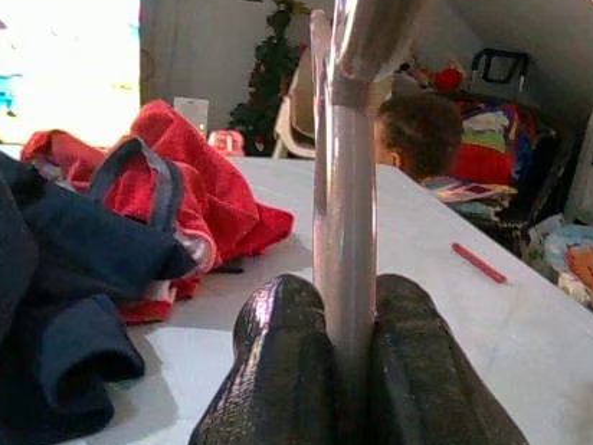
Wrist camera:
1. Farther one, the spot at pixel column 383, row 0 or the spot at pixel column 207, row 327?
The spot at pixel column 207, row 327
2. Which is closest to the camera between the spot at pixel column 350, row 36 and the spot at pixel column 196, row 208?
The spot at pixel column 350, row 36
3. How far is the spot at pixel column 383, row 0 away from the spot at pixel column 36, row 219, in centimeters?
27.7 cm
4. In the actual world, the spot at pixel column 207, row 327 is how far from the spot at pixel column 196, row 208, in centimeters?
7.9 cm
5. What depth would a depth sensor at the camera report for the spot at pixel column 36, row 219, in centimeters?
30.6 cm
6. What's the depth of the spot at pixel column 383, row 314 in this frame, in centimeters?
8.2 cm
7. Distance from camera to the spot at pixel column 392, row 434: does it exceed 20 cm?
Nope
